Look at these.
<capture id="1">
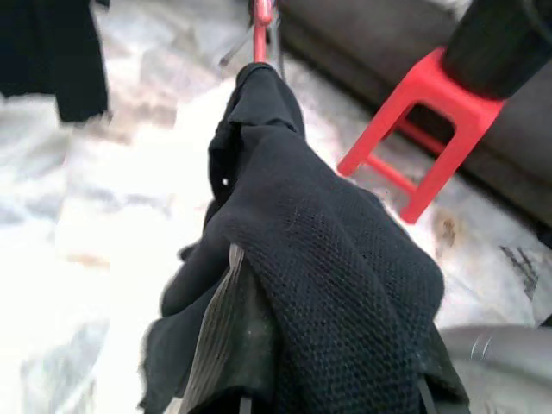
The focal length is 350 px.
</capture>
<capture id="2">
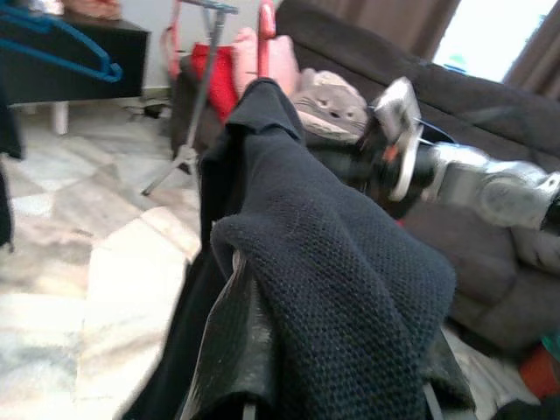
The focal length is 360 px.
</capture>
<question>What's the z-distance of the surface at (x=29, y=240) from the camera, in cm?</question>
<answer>116.2 centimetres from the camera.</answer>
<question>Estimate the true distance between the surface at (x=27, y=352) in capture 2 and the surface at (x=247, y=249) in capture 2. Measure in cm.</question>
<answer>The distance is about 109.3 centimetres.</answer>
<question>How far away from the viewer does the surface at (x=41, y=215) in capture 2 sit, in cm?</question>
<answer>Roughly 126.6 centimetres.</answer>
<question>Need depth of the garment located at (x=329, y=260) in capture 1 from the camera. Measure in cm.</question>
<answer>About 5.9 centimetres.</answer>
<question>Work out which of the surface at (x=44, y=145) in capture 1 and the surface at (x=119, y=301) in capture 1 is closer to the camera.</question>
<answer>The surface at (x=119, y=301) in capture 1 is the nearer one.</answer>
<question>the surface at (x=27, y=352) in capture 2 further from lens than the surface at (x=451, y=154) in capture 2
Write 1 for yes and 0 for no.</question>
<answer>1</answer>
